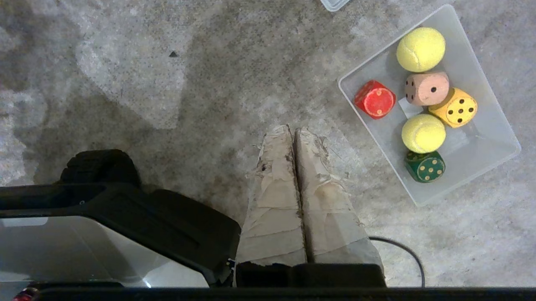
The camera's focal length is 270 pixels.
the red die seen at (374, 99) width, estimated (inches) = 2.3
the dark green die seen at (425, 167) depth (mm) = 459
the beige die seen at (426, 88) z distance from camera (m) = 0.411
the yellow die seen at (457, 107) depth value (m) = 0.420
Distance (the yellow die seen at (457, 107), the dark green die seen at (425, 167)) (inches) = 4.2
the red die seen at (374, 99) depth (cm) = 41.9
